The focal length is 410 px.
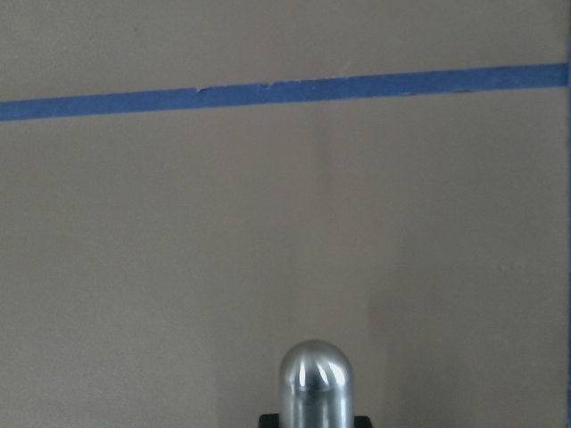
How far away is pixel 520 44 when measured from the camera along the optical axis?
0.177m

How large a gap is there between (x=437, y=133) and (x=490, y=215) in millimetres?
43

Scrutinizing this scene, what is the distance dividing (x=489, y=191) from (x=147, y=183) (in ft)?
0.522

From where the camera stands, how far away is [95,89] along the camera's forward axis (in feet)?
0.667

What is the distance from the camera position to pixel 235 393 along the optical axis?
20.7cm

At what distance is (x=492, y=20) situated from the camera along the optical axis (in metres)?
0.177

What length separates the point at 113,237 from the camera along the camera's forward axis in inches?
8.22

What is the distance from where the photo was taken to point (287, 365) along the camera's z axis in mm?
167

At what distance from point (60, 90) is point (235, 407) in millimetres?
181

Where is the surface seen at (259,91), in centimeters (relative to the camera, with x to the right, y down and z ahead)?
(-1.2, -5.8, 19.3)

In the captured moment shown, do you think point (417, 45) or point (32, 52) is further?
point (32, 52)

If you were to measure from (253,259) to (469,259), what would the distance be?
9.9cm

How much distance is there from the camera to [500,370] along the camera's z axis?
0.189 m

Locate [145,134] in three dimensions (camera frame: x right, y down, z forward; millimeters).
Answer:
(-68, -40, 202)

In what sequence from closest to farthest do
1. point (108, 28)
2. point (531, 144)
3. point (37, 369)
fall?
point (531, 144) < point (108, 28) < point (37, 369)

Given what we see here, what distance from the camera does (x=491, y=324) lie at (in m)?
0.188

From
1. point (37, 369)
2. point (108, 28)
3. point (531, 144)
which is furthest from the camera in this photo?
point (37, 369)

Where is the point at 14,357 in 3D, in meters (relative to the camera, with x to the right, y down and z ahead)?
(-0.146, 0.076, 0.222)

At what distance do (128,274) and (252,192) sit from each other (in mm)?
76

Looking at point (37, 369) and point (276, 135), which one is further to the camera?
point (37, 369)

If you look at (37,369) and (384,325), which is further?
(37,369)

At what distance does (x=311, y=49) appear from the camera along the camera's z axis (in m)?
0.188

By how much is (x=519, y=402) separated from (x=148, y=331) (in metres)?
0.180
